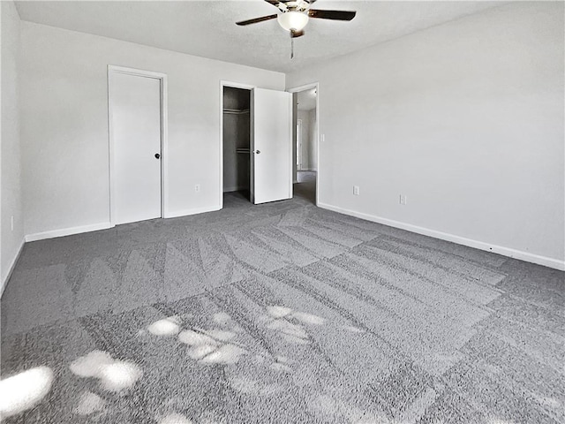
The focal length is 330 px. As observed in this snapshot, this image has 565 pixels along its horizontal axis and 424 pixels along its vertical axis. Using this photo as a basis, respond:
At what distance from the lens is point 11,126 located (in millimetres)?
3043

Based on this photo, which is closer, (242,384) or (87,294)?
(242,384)

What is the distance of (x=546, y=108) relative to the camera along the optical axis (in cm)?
292

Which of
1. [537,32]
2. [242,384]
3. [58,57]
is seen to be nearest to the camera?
[242,384]

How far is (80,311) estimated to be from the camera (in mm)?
2160

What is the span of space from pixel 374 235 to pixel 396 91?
6.17 ft

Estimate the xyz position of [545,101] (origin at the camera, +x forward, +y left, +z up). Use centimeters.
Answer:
(293, -236, 99)

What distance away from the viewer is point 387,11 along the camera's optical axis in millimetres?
3301

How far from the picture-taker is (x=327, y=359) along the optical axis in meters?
1.70

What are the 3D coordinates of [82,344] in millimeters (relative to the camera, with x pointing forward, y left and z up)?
(1797, 1101, -731)

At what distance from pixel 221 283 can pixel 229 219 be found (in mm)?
2263

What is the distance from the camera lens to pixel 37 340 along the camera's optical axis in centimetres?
183

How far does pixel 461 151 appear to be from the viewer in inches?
142

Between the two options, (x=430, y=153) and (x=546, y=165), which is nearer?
(x=546, y=165)

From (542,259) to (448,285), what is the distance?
47.4 inches

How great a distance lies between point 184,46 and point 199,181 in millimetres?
1932

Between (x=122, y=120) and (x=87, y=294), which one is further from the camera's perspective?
(x=122, y=120)

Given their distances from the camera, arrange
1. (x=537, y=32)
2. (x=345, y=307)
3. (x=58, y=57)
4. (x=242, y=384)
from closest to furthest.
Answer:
(x=242, y=384) → (x=345, y=307) → (x=537, y=32) → (x=58, y=57)

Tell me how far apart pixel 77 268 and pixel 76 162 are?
1727mm

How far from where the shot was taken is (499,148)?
327cm

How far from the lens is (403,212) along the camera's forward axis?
4301 mm

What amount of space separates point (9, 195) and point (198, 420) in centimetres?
278

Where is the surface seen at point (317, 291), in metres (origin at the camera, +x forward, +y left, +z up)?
(2.48, -0.26, -0.61)
